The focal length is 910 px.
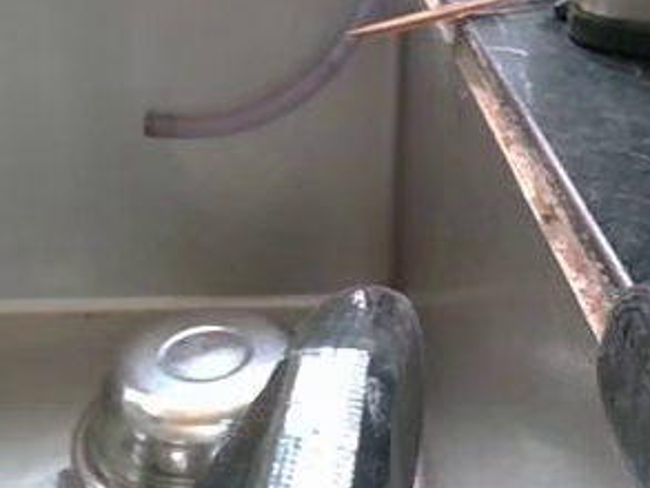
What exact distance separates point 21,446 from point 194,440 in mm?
99

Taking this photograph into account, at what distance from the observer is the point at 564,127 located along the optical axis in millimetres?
251

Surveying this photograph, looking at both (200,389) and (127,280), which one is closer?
(200,389)

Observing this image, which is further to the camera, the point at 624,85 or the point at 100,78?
the point at 100,78

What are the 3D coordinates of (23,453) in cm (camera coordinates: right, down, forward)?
(-15.5, 11.0, 49.0)

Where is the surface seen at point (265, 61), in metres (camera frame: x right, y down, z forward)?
(-0.032, -0.104, 0.519)

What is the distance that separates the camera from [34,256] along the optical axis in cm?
57.7

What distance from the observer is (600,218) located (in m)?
0.198

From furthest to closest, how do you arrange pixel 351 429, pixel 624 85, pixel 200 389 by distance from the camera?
pixel 200 389 > pixel 624 85 > pixel 351 429

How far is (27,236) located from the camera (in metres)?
0.571

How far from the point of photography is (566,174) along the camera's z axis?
0.221 meters

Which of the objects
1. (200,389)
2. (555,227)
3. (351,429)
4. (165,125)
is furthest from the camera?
(165,125)

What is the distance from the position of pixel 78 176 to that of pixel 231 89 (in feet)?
0.349

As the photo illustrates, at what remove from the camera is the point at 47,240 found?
0.572 metres

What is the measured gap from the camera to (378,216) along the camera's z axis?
556 mm

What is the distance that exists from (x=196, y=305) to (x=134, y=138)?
0.113 meters

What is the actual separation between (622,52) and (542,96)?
0.061m

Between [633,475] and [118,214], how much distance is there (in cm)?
49.4

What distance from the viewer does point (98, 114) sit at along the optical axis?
536 millimetres

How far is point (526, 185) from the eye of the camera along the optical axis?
233 millimetres

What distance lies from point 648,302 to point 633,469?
19mm

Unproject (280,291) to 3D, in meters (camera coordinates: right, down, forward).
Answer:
(-0.027, 0.031, 0.585)
